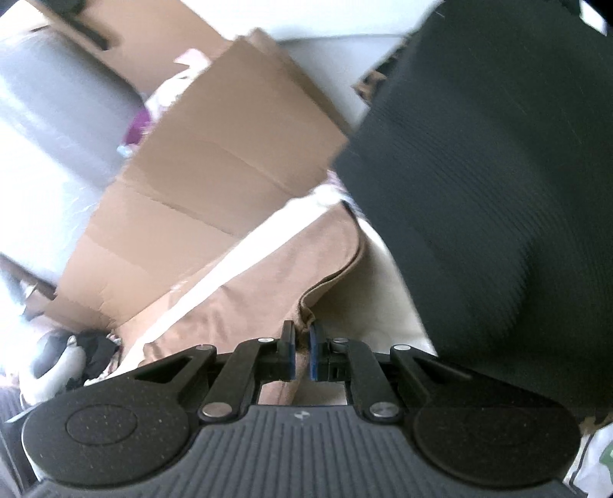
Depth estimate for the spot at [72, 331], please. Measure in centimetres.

Roughly 55.7 cm.

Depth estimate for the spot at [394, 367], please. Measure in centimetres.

Roughly 8.3 cm.

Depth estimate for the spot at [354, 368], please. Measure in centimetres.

Roughly 7.6 cm.

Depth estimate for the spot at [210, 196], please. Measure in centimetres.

Roughly 32.3 cm.

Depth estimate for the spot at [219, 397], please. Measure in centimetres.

Roughly 6.0 cm.

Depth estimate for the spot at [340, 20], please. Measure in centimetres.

Roughly 19.0 cm.

